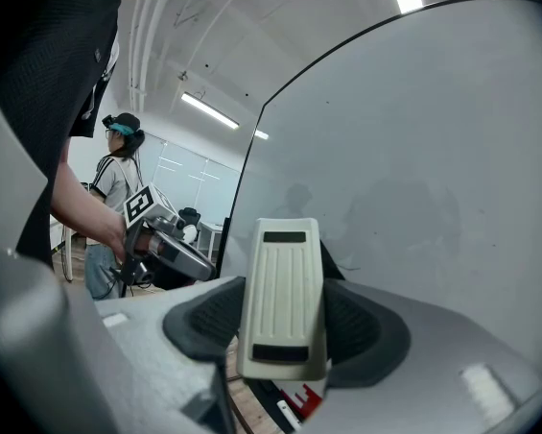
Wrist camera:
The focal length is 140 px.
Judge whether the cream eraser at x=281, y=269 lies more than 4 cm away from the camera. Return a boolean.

True

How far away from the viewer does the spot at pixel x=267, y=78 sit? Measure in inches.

Looks like 81.5 in.

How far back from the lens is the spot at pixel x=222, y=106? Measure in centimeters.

The depth is 280.8 cm.

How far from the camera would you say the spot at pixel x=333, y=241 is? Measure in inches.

About 7.8 in.

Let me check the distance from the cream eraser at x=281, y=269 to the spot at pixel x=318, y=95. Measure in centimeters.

The distance is about 41.0 cm.

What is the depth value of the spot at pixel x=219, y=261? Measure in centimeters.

Roughly 62.0 cm from the viewpoint.

